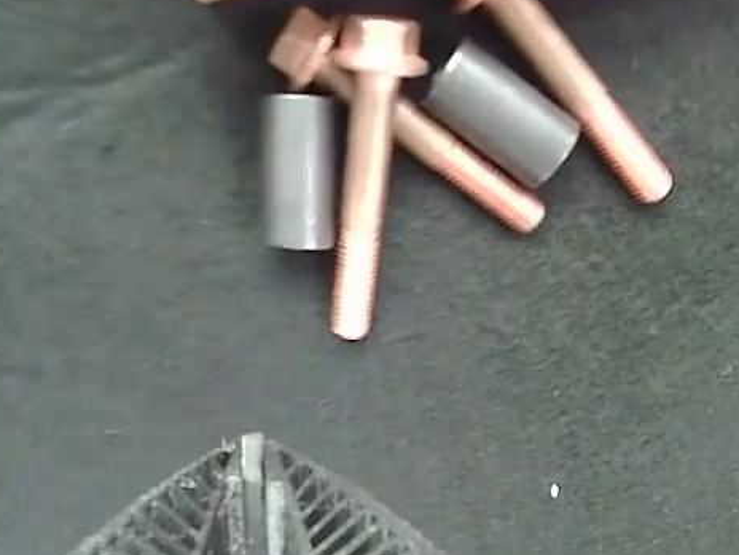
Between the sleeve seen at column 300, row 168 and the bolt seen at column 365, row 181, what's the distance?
15 mm

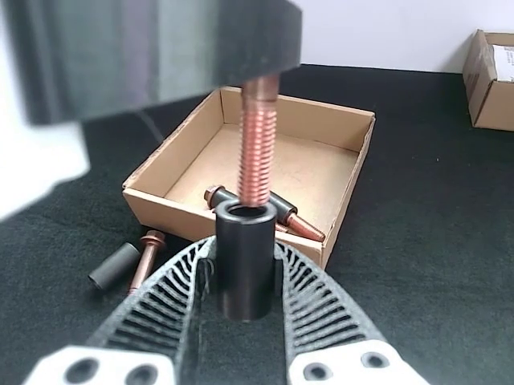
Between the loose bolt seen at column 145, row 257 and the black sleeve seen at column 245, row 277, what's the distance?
179 mm

